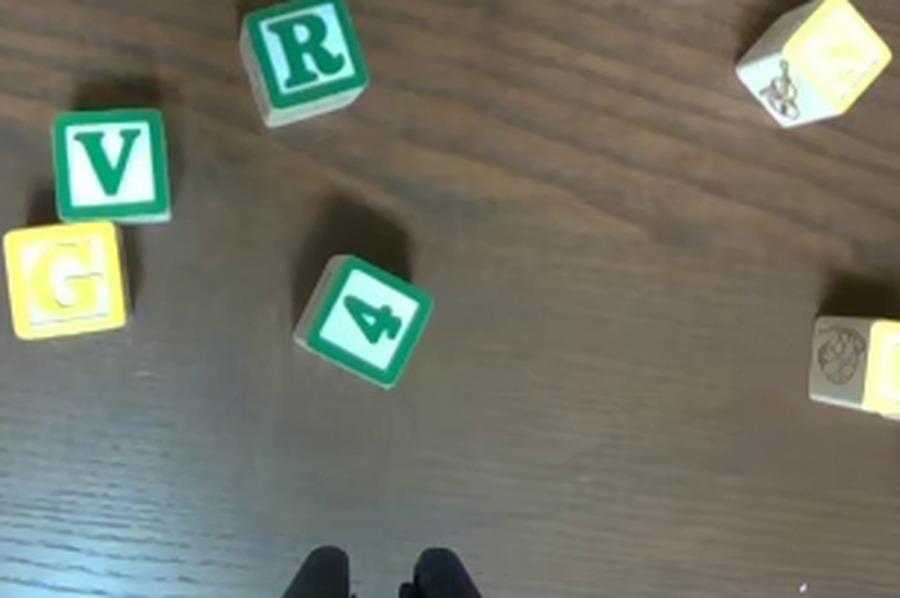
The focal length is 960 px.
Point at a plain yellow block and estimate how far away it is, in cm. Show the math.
Position in the image: (63, 259)
Edges: (11, 286), (122, 274)
Size in the image = √((122 − 11)² + (286 − 274)²) = 112 px
True size ≈ 3.0 cm
Distance = focal length × true size / size in the image = 960 × 3.0 / 112 = 25.7 cm
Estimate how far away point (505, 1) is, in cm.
32.1
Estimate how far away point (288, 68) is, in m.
0.28
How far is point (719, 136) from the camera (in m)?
0.34
